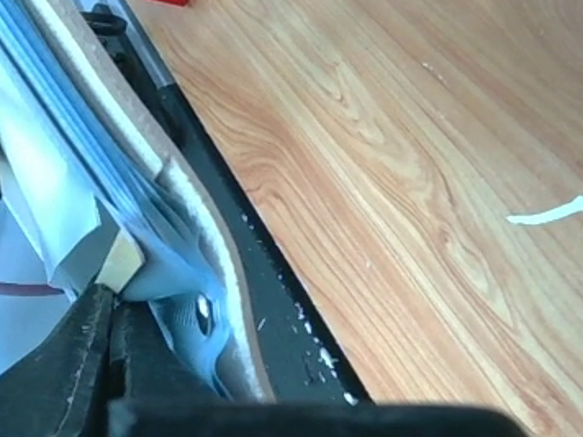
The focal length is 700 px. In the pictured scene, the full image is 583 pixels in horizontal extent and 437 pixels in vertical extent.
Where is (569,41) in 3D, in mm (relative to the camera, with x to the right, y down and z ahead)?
(90, -59, 256)

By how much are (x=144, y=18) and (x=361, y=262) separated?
0.289 m

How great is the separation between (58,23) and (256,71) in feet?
0.990

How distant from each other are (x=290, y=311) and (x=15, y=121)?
0.813 ft

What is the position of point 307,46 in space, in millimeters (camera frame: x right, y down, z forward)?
(6, -87, 363)

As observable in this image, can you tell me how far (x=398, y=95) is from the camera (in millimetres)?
313

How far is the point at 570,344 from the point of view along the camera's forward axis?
0.815ft

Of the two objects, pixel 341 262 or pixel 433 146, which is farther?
pixel 341 262

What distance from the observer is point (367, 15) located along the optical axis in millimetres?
330

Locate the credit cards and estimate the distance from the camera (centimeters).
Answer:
[54,197], 12.2 centimeters

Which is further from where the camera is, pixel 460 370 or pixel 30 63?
pixel 460 370

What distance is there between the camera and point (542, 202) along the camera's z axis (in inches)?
10.19

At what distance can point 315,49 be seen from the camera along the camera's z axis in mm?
357

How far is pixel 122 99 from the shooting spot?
100mm

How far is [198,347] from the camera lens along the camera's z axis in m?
0.116

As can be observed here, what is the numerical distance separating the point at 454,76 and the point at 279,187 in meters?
0.114

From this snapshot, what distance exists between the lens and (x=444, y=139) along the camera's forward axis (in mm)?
293

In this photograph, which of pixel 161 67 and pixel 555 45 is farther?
pixel 161 67
